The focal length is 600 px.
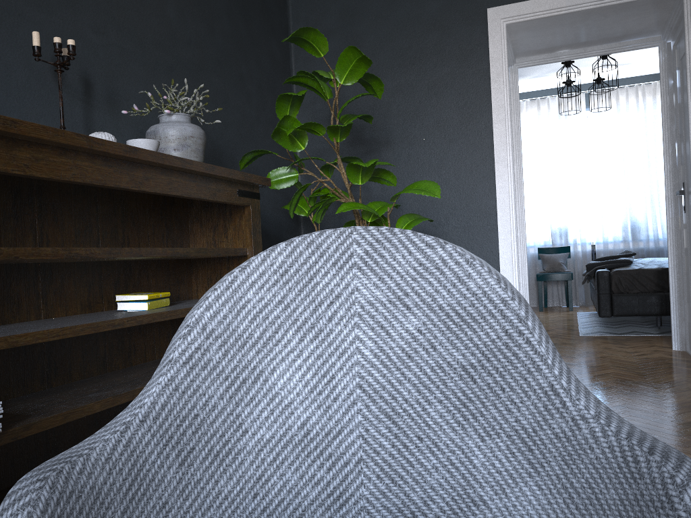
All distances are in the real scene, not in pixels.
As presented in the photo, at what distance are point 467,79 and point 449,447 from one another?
342 cm

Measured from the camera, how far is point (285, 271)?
0.81m

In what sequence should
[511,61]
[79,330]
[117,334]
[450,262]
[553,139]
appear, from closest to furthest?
[450,262] → [79,330] → [117,334] → [511,61] → [553,139]

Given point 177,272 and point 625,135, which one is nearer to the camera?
point 177,272

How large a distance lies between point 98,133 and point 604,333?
4557 mm

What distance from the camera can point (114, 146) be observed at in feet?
6.08

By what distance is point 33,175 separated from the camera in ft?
5.31

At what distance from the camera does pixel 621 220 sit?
7657 millimetres

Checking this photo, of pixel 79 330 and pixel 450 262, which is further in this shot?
pixel 79 330

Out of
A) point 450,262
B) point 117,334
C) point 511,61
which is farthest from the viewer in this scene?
point 511,61

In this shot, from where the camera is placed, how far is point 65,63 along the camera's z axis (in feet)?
7.04

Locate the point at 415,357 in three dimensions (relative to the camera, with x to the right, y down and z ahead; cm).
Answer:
(9, 12, 78)

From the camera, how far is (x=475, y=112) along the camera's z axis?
379 centimetres

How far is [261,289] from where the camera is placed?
79cm

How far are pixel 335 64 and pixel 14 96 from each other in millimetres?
2439

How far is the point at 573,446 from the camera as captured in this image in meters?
0.64

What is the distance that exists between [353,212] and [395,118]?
4.19ft

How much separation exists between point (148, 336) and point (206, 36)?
166 centimetres

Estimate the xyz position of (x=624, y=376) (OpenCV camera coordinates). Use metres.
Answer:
(1.64, 0.63, 3.51)

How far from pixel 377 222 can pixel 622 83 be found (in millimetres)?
6231

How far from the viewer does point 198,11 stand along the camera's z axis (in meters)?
3.15

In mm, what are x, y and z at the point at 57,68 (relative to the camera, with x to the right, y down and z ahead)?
(-1086, -753, 2252)

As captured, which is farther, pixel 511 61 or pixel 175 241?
pixel 511 61
